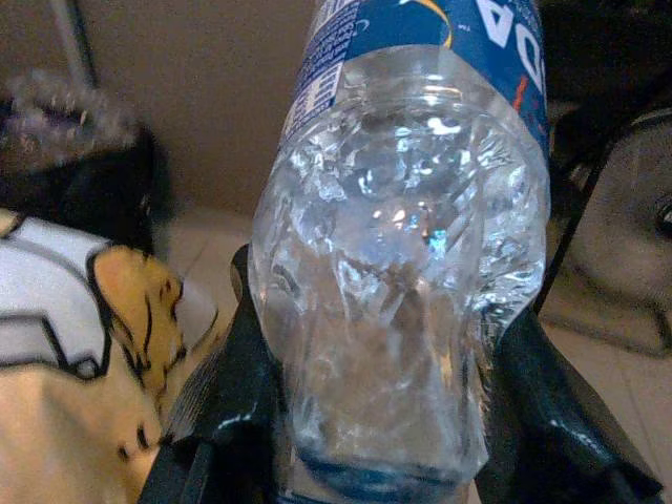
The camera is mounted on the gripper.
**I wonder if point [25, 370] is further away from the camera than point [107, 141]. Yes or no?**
no

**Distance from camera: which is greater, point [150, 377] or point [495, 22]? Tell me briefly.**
Of point [150, 377] and point [495, 22], the more distant from the viewpoint is point [150, 377].

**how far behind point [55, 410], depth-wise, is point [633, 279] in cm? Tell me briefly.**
The additional distance from the camera to point [633, 279], beyond point [55, 410], is 78.4 cm.

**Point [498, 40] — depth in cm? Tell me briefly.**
In camera coordinates, point [498, 40] has a depth of 8.8 cm.

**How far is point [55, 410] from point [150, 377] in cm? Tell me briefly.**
Measured point to point, point [55, 410] and point [150, 377] are 7.9 cm apart.

